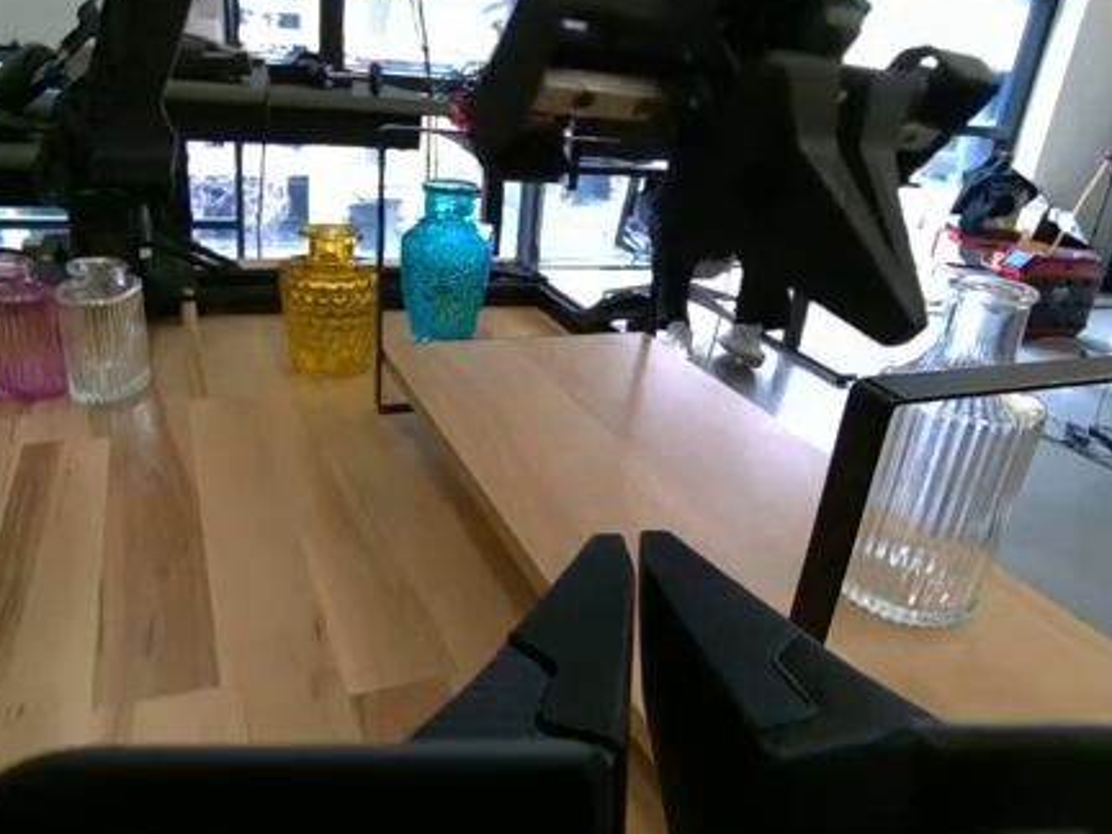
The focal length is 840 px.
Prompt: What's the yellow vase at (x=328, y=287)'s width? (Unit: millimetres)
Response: ~65 millimetres

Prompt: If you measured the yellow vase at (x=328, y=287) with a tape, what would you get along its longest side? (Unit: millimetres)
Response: ~112 millimetres

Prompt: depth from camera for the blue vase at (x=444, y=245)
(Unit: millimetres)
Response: ~635 millimetres

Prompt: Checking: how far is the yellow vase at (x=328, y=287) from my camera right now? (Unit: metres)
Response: ~0.589 metres

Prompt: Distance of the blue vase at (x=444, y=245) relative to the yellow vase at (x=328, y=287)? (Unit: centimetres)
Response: ~9.7 centimetres

